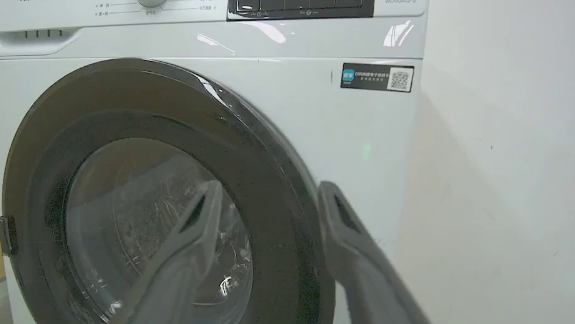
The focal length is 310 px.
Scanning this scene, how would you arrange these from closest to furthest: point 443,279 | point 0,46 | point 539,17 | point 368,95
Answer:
point 368,95 → point 0,46 → point 539,17 → point 443,279

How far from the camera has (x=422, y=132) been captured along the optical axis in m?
0.772

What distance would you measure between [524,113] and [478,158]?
135 millimetres

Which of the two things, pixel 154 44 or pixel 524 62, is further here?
pixel 524 62

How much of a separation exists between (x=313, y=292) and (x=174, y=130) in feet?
0.756

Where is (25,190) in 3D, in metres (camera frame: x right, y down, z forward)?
(-0.373, 0.040, 0.399)

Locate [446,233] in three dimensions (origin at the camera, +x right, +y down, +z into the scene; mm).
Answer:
(403, 182, 799)

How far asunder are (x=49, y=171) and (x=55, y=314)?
0.717 ft

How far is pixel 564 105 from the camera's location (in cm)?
71.0

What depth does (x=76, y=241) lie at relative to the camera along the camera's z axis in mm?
441

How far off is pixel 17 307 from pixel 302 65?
617 mm

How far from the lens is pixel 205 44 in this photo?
1.132 ft

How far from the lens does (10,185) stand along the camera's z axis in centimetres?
39.8

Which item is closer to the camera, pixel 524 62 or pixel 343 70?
pixel 343 70

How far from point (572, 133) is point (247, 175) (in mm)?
793

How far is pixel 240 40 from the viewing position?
33.7 cm

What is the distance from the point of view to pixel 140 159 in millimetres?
408

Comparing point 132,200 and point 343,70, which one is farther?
point 132,200

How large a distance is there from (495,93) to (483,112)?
0.047m

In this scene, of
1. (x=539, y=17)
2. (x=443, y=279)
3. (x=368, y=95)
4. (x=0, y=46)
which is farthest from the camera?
(x=443, y=279)

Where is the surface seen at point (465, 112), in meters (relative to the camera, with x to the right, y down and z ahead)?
(0.417, -0.116, 0.753)

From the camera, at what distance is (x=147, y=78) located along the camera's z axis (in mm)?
331

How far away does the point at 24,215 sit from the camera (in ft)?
1.329
